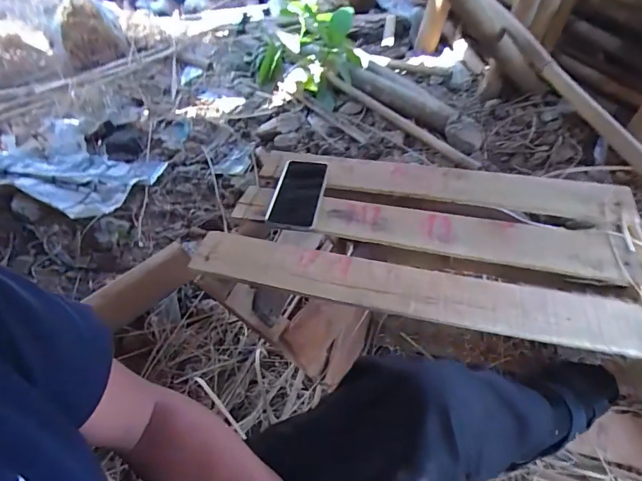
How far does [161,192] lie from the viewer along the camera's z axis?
108.5cm

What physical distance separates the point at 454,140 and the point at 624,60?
575mm

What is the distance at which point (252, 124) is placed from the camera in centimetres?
131.0

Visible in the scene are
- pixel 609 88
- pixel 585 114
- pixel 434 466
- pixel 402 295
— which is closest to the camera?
pixel 434 466

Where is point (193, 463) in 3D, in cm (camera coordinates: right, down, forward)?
(-10.6, 18.6, 33.7)

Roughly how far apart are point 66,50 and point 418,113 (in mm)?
1267

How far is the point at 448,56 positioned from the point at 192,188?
3.854ft

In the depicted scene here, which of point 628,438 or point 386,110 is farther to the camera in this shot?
point 386,110

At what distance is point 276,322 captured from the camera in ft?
2.130

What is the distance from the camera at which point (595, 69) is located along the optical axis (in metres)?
1.293

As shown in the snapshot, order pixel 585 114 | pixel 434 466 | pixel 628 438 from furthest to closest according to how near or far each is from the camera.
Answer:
1. pixel 585 114
2. pixel 628 438
3. pixel 434 466

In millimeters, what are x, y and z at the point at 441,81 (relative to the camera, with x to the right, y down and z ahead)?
(427, -565, 1436)

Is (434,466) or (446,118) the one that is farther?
(446,118)

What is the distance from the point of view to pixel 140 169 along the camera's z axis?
46.91 inches

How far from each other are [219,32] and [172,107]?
486 millimetres

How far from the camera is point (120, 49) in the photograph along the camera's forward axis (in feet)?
4.814

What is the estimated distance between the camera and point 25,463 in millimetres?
219

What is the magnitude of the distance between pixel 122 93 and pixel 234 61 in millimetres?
424

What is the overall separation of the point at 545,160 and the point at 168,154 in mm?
1108

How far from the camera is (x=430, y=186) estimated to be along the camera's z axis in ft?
2.176

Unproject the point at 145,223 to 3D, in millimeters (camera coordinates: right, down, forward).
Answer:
(-437, -43, 1007)

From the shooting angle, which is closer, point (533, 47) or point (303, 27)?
point (533, 47)

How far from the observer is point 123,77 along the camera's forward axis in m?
1.417
